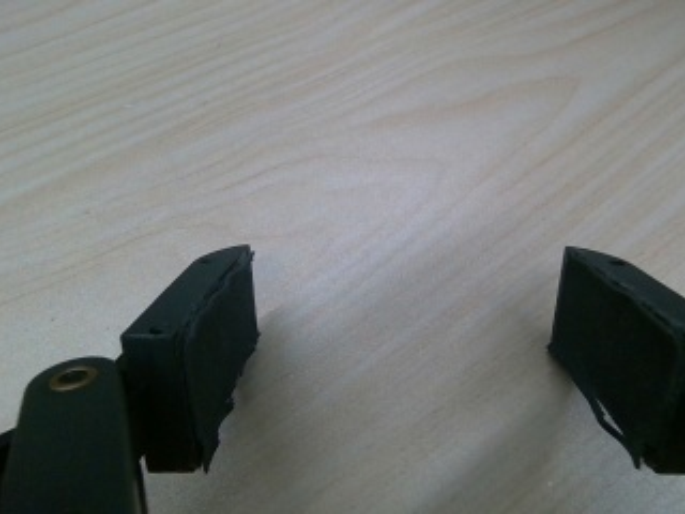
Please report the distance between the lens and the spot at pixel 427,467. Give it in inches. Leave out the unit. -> 3.7
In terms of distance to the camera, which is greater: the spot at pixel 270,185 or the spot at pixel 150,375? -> spot at pixel 270,185
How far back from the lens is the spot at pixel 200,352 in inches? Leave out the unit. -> 2.8
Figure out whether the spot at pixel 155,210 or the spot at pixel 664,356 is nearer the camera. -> spot at pixel 664,356
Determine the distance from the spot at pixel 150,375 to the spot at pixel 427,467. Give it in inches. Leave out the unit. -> 2.3
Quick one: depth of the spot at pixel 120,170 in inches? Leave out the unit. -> 5.3
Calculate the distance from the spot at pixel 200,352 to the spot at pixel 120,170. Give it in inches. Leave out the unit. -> 3.3
